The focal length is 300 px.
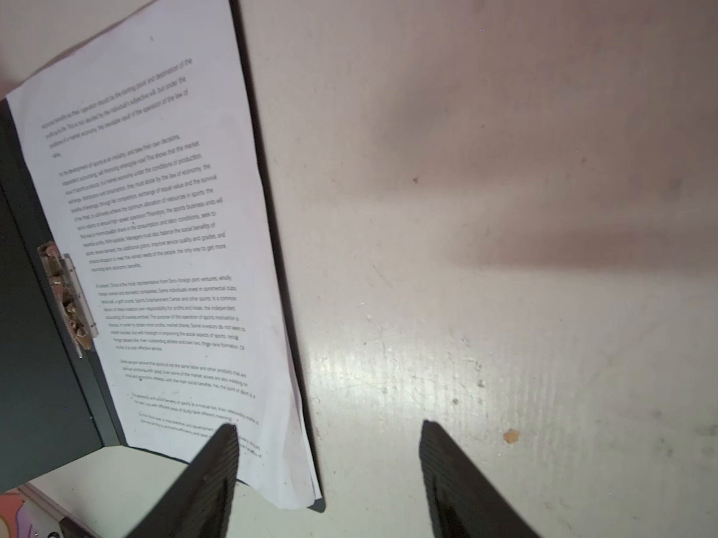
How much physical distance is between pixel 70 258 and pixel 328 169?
25.6cm

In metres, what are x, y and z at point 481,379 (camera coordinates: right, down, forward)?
(0.056, 0.048, 0.148)

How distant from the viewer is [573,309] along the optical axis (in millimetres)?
129

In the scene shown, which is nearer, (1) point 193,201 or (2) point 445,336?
(2) point 445,336

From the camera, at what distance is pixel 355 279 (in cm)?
15.7

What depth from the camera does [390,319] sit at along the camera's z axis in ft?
0.514

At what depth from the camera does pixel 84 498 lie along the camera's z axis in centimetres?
40.0

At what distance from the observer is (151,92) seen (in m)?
0.172

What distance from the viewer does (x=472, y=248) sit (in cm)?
13.5

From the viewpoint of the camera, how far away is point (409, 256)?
145 millimetres

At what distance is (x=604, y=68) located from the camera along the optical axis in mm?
108

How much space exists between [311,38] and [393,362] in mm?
152

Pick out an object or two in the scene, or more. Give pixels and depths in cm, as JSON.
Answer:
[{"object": "metal clip", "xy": [66, 299], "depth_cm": 24.7}, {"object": "files", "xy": [162, 261], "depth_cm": 20.3}]

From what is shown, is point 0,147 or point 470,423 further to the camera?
point 0,147

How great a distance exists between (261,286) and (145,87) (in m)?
0.137

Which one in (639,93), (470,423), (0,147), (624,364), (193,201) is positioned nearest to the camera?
(639,93)

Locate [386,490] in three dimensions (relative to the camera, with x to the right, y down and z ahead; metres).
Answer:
(0.016, 0.126, 0.186)

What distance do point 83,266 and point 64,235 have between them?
3.0 centimetres
